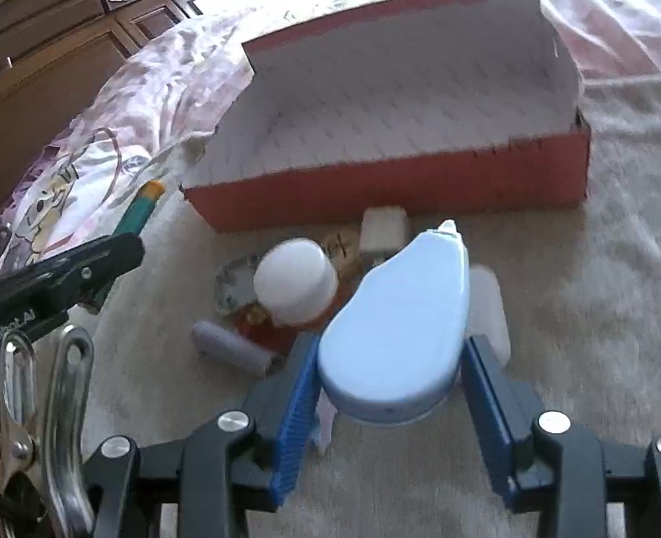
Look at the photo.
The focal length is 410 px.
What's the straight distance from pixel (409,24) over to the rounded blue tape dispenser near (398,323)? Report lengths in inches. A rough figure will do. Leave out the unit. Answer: 11
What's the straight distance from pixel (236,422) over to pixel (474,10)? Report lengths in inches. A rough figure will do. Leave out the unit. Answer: 13
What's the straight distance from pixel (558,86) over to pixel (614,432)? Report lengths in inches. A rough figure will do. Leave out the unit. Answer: 10
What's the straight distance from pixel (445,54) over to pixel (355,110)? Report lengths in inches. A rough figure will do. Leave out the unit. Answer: 4
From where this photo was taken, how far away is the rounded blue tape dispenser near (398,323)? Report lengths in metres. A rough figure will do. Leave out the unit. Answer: 0.12
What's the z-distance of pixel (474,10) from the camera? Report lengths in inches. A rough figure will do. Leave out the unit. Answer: 10
